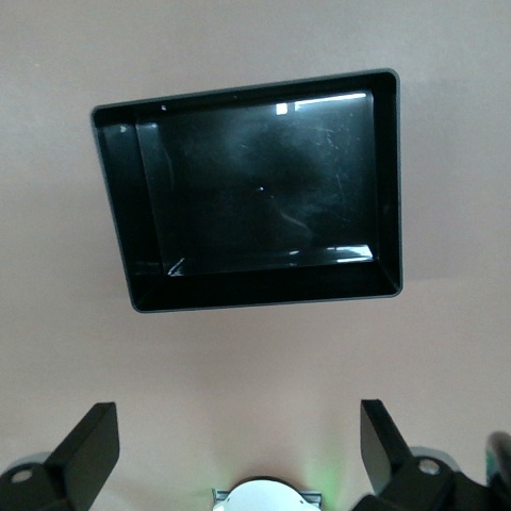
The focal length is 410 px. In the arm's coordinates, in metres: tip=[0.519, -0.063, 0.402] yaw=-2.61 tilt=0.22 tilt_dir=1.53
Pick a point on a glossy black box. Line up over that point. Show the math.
Glossy black box: at (253, 196)
Spot straight below the gripper: (292, 212)
Error right in the image ≈ -0.050 m
Error up in the image ≈ 0.021 m
Image right, in the arm's axes = (cos(yaw), sin(yaw)) = (cos(-2.61), sin(-2.61)) = (-0.862, -0.507)
Image up, in the arm's axes = (-sin(yaw), cos(yaw)) = (0.507, -0.862)
Move = error right × image right + error up × image up = -0.050 × (-0.862, -0.507) + 0.021 × (0.507, -0.862) = (0.054, 0.007) m
Target = tip + move = (0.519, -0.063) + (0.054, 0.007) = (0.573, -0.056) m
Distance to move = √(0.054² + 0.007²) = 0.054 m
Lined up before the move (within 0.02 m)? 0.054 ≥ 0.02, so no
